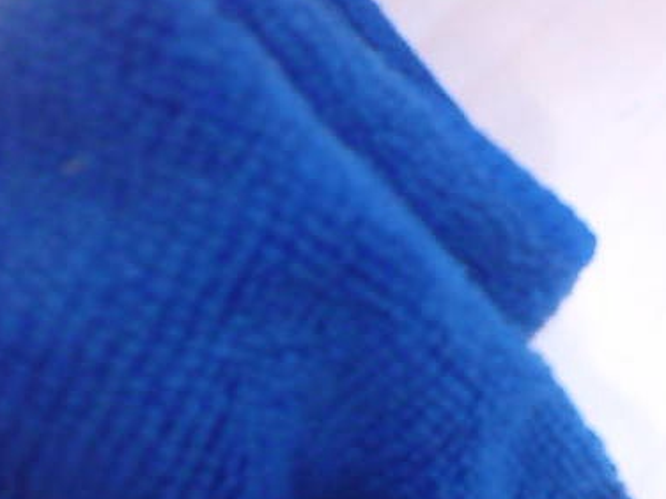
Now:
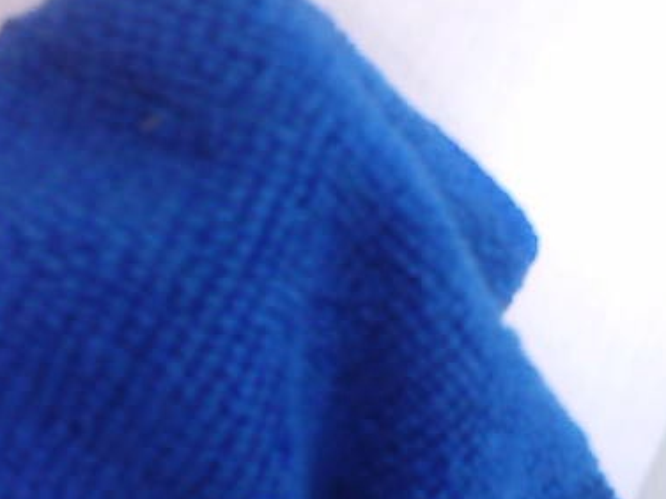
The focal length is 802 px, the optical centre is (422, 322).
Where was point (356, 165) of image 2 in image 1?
moved
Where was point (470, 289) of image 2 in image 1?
moved
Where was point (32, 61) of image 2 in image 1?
moved
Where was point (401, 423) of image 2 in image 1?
moved
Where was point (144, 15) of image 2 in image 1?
moved
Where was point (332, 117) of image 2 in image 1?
moved
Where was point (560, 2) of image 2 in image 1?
out of view
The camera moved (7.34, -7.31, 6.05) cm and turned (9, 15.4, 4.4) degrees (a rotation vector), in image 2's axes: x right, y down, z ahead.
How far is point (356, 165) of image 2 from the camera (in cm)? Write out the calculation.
In image 1: it moved, so can't triangulate
Estimated depth ≈ 7.8 cm
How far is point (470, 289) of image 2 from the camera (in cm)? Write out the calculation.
In image 1: it moved, so can't triangulate
Estimated depth ≈ 8.3 cm
